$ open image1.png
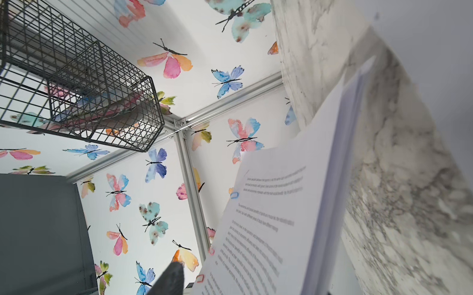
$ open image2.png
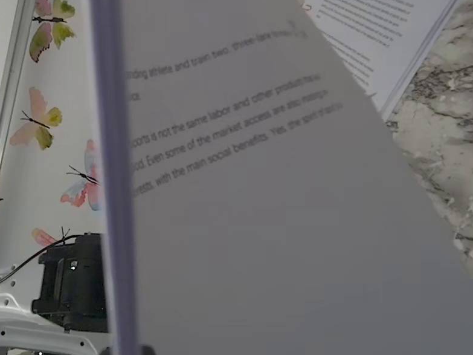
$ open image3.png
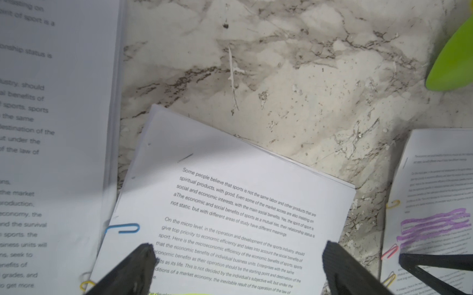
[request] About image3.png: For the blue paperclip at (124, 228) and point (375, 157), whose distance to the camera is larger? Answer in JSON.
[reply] {"value": "point (375, 157)"}
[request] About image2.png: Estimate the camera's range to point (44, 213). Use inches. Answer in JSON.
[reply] {"value_in": 31.7}
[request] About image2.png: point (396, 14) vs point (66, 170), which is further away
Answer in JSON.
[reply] {"value": "point (66, 170)"}
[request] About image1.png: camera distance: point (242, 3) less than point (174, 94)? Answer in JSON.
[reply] {"value": true}
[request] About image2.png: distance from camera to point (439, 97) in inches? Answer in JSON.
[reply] {"value_in": 15.9}
